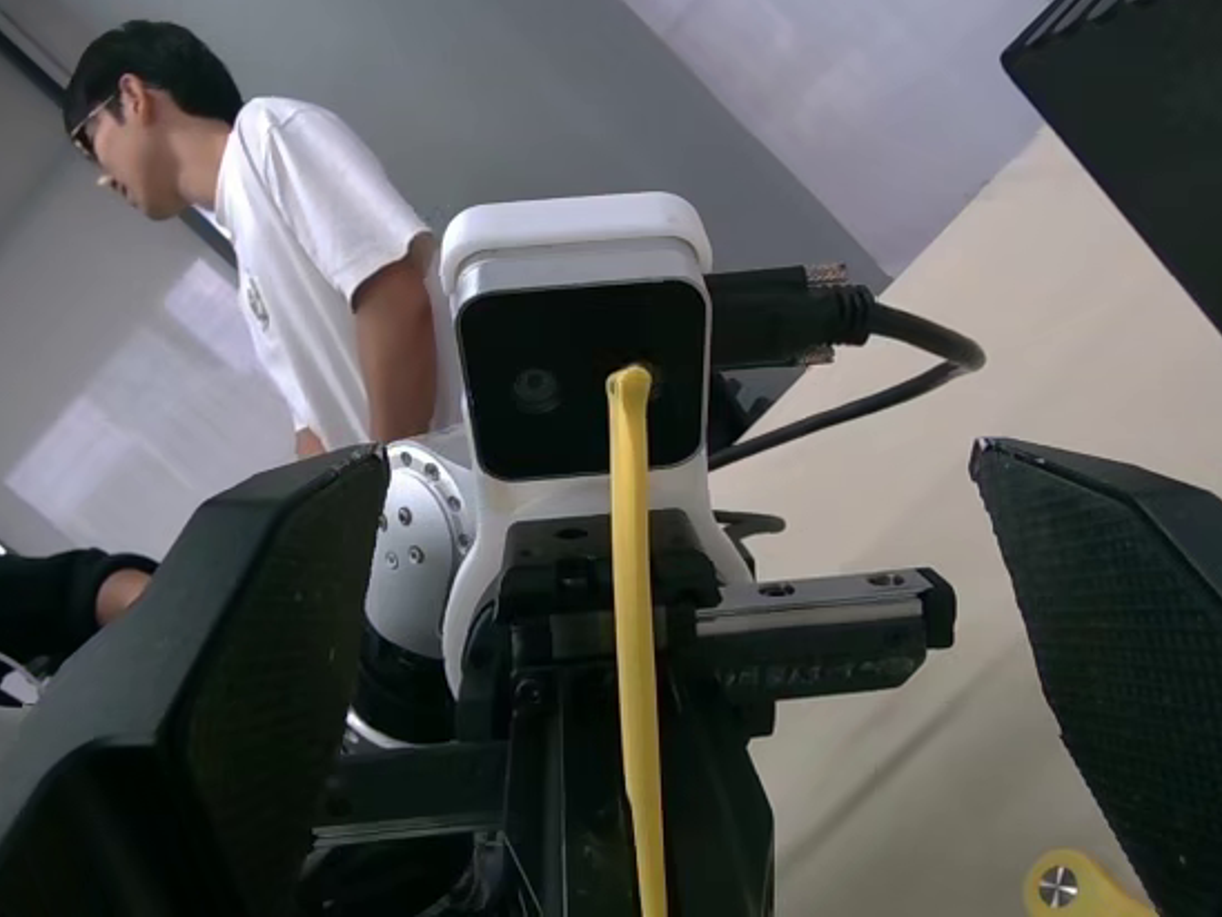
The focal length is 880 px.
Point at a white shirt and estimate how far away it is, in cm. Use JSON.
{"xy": [312, 214], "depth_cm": 104.5}
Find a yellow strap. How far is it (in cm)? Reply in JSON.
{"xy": [644, 737], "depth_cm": 11.1}
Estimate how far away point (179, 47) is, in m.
1.096
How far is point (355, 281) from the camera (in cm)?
103.4
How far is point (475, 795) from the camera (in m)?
0.141
